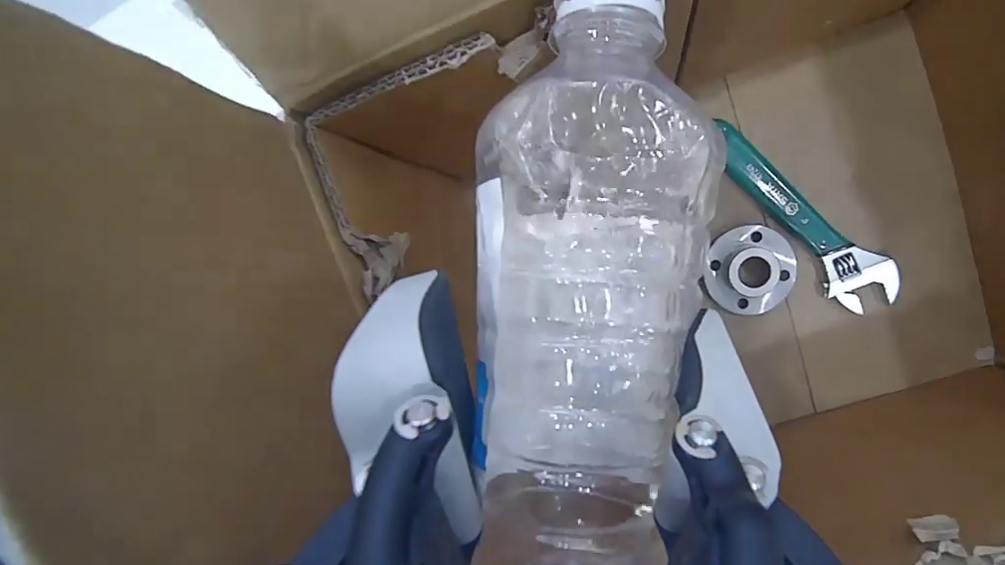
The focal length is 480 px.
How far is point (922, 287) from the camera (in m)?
0.289
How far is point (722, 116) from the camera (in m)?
0.291
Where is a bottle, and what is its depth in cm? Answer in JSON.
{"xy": [601, 163], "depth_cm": 10.9}
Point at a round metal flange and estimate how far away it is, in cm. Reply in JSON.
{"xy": [751, 270], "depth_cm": 29.8}
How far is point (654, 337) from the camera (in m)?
0.112
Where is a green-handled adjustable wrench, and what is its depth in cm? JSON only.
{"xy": [849, 266], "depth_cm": 28.3}
